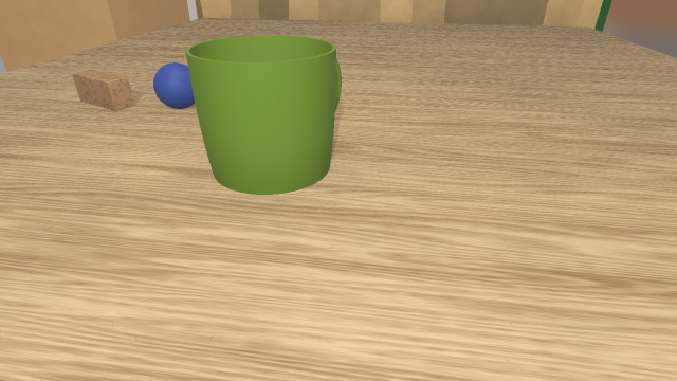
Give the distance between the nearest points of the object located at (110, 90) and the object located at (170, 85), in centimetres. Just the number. 2.8
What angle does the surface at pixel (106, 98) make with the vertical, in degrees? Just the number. 1
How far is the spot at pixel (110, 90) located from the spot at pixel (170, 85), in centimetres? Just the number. 6.2
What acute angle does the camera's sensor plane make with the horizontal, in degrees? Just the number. 60
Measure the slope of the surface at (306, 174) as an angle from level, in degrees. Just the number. 83
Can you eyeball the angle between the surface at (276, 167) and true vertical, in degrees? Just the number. 5
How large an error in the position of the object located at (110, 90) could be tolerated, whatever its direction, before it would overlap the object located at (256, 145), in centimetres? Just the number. 15.9
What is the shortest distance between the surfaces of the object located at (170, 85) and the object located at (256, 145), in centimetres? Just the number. 10.2
